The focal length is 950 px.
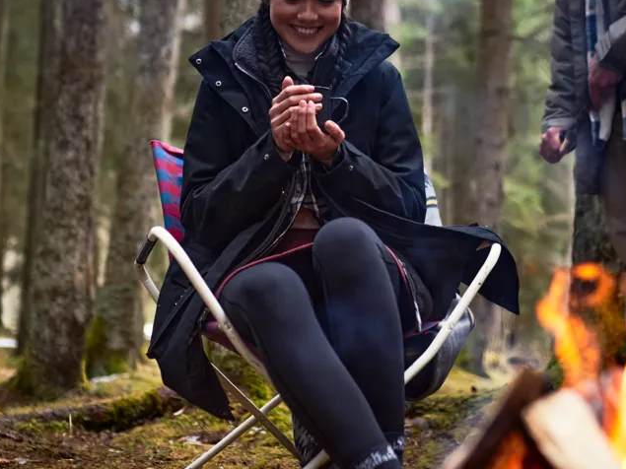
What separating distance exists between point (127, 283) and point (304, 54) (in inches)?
169

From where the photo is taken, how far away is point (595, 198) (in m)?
4.26

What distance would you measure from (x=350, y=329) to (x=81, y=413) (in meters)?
2.56

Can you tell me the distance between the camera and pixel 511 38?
9014 mm

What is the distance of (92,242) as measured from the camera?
5957 mm

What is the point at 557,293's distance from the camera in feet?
8.08

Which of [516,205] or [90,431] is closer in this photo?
[90,431]

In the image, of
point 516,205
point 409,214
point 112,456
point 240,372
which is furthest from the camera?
point 516,205

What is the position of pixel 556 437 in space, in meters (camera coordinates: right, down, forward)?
(0.35, 0.29, 1.37)

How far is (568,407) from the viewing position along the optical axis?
4.64 ft

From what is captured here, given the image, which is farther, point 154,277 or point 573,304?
point 154,277

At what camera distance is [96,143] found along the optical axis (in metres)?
5.82

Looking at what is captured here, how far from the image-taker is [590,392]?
1552 mm

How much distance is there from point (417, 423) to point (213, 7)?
5.84 metres

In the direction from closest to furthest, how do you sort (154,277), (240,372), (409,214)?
(409,214) → (240,372) → (154,277)

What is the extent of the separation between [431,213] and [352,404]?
107 cm

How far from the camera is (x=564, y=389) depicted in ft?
4.90

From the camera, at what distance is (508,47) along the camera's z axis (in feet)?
29.8

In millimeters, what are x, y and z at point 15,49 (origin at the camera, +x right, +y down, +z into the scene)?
(-4487, -2793, 14314)

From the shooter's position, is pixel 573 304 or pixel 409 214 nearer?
pixel 409 214

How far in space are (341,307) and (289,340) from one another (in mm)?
192

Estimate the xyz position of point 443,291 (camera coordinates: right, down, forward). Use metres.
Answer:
(0.35, 0.15, 2.52)

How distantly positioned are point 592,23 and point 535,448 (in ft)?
7.49
